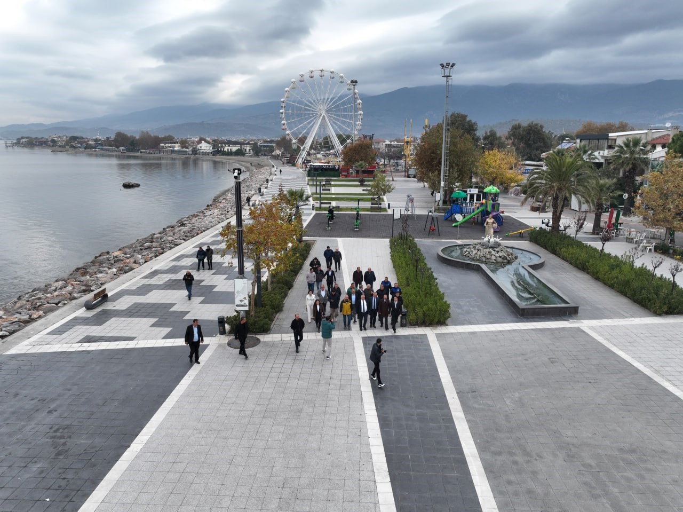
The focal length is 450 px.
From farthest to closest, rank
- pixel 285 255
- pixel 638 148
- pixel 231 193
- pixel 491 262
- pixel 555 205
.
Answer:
pixel 231 193 > pixel 638 148 > pixel 555 205 > pixel 491 262 > pixel 285 255

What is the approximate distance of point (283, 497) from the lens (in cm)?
735

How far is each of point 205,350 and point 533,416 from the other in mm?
8612

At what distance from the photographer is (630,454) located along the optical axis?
849cm

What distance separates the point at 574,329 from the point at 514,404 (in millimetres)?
5570

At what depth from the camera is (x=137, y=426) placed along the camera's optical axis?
926 centimetres

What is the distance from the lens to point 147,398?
10320mm

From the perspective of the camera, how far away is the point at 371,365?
11.8 meters

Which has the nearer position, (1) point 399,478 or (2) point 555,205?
(1) point 399,478

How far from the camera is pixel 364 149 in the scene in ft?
217

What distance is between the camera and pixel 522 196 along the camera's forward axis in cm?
5141

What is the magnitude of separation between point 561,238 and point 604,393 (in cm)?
1605

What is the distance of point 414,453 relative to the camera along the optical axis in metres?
8.51

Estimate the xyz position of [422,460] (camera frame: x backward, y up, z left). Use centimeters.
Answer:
(-832, -376, -149)

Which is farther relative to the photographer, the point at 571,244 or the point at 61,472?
the point at 571,244

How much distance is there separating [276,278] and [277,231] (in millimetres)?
3702

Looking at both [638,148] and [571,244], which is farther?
[638,148]

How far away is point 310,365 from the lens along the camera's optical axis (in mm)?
11852

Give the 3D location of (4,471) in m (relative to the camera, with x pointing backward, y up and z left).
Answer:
(-7.95, -3.79, 5.93)

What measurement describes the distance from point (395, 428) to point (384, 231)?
21.9 metres

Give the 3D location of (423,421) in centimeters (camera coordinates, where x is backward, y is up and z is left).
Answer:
(-952, -348, -172)

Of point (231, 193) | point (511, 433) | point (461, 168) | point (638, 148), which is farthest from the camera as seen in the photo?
point (231, 193)

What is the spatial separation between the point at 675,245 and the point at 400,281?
800 inches
